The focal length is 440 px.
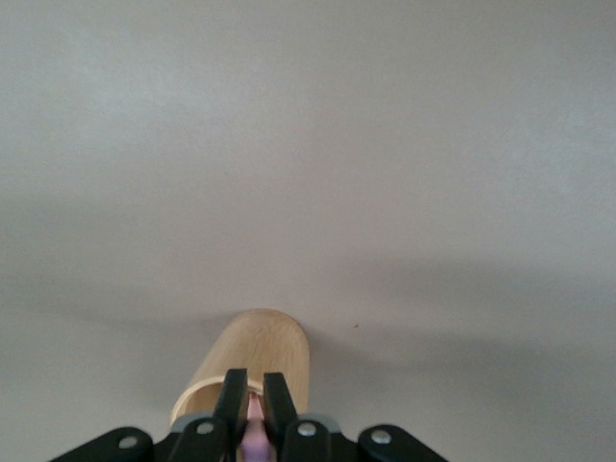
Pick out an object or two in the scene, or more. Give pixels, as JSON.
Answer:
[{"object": "brown holder", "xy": [254, 372]}]

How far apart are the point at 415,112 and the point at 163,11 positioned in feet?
0.69

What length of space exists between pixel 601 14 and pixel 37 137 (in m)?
0.44

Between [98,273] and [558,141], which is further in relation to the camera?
[98,273]

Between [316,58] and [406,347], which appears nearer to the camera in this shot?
[316,58]

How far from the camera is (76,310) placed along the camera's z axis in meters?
0.37

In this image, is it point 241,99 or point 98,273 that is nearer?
point 241,99

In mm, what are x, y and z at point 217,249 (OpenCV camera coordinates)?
(-75, 15, 357)

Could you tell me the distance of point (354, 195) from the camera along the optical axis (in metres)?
0.35

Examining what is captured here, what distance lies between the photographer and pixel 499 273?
0.35 m

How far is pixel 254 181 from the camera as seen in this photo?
1.140 feet

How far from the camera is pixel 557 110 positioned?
13.07 inches

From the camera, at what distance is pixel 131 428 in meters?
0.11

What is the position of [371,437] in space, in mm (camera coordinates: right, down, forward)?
(16, 53, 110)

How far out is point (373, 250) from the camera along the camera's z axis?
352 mm

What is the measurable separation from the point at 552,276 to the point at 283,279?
0.706 ft

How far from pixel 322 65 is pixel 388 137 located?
7.4 cm

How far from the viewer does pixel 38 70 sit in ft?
1.12
